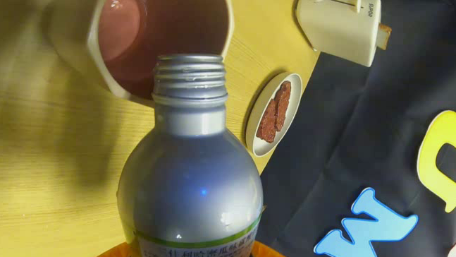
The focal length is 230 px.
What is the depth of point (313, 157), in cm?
64.9
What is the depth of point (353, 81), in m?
0.56
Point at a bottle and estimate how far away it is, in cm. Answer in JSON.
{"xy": [190, 183], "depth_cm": 7.6}
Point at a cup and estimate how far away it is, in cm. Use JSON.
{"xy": [160, 24], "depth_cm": 14.9}
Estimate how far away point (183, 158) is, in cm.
7.8
